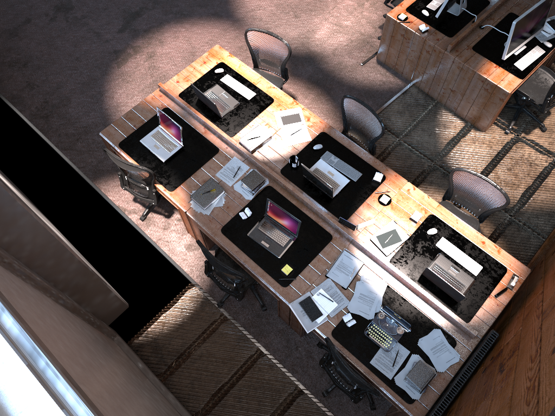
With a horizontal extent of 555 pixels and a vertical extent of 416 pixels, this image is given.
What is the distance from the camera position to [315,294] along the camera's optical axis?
4251 mm

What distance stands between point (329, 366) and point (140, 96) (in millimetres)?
4139

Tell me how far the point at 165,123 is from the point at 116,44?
2475 millimetres

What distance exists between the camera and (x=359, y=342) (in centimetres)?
406

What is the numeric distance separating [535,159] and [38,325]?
5.57 meters

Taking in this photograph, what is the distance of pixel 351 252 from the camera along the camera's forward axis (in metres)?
4.44

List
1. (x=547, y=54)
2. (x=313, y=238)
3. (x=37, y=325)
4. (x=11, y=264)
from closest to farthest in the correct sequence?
1. (x=37, y=325)
2. (x=11, y=264)
3. (x=313, y=238)
4. (x=547, y=54)

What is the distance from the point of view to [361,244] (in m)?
4.38

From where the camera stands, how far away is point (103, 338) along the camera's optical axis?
4.16 m

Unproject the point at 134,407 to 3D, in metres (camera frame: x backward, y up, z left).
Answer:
(-2.79, -1.16, 0.83)

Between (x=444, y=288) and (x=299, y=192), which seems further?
(x=299, y=192)

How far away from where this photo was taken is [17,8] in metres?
6.99

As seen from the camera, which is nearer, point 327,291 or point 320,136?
point 327,291

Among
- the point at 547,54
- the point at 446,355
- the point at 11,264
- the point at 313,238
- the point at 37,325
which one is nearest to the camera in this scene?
the point at 37,325

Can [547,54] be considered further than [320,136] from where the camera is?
Yes

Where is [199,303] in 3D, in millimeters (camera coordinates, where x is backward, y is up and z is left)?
(-4995, -989, 808)

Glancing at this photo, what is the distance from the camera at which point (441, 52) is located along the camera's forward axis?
5602 millimetres

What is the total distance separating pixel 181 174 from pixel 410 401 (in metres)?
2.95

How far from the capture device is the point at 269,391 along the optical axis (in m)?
4.59

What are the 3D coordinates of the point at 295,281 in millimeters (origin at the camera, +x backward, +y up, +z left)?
(-4317, -665, -163)

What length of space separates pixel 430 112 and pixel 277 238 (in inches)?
115

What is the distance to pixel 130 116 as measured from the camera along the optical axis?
5175 millimetres

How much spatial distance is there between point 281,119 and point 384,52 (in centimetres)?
211
